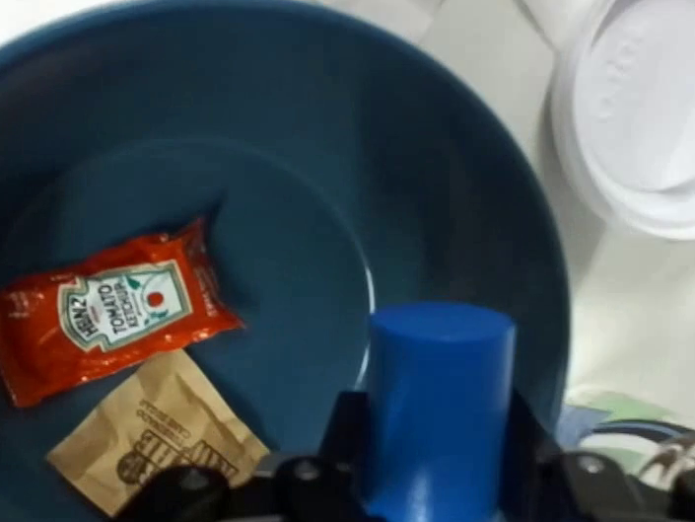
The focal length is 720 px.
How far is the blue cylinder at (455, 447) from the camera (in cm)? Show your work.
True size: about 2.7 cm
Edges: (374, 442), (502, 451)
Size in pixels = sqrt((502 - 374)^2 + (451 - 442)^2) = 128 px
Depth = focal length * true size / size in pixels = 720 * 2.7 / 128 = 15.2 cm
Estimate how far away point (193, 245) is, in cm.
20.4
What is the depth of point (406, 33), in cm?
20.8
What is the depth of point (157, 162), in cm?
19.6
